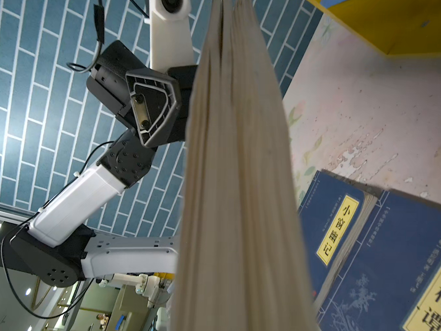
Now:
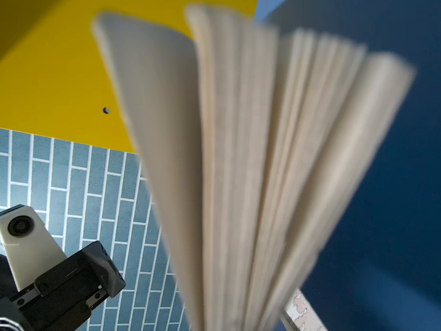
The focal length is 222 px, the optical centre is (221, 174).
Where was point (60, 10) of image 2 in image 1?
out of view
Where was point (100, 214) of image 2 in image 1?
hidden
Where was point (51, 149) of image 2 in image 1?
[121, 23]
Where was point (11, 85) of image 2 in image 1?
out of view
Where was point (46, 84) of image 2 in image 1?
out of view
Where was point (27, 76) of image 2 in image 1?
out of view
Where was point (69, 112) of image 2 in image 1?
out of view
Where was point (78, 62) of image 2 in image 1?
out of view
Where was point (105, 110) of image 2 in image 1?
out of view
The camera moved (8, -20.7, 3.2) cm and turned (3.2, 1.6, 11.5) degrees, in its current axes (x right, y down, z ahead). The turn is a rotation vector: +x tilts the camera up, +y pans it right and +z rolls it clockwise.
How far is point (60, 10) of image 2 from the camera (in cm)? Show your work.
In image 1: out of view, so can't triangulate
Estimated depth ≈ 19.2 cm
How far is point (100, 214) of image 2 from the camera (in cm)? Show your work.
In image 1: hidden, so can't triangulate
Estimated depth ≈ 60.2 cm
